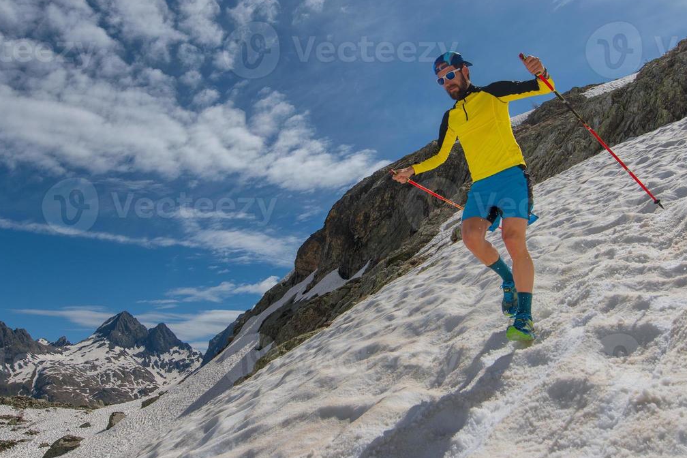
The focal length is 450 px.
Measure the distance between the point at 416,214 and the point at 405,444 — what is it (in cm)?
3349

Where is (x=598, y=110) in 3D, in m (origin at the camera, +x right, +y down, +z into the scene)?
(15.12, -7.13, 28.82)

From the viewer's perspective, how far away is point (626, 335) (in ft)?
14.7

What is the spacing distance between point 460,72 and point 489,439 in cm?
438

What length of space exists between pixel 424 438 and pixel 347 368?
2859mm

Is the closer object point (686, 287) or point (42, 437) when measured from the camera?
point (686, 287)

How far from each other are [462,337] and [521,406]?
2.09 meters

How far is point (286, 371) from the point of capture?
9.12 m

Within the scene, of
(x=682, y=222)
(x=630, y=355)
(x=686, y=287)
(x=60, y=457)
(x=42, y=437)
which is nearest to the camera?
(x=630, y=355)

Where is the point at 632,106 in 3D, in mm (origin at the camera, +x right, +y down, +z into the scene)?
(14989, -6423, 25414)

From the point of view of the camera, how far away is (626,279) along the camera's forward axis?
5.82m

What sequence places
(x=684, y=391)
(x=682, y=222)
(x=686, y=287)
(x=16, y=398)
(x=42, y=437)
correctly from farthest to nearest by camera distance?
(x=16, y=398), (x=42, y=437), (x=682, y=222), (x=686, y=287), (x=684, y=391)

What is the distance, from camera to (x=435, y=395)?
4.70 metres

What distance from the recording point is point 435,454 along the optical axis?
370cm

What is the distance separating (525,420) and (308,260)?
4801 centimetres

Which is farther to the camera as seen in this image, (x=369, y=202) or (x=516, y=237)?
(x=369, y=202)

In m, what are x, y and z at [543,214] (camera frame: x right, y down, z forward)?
(5.26, -0.39, 12.67)

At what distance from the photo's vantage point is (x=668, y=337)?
416cm

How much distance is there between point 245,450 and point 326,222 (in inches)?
1803

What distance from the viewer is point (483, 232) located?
5.66 m

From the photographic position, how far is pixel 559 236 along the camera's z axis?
9.29m

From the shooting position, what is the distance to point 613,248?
7274 millimetres

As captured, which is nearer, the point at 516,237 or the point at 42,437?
the point at 516,237
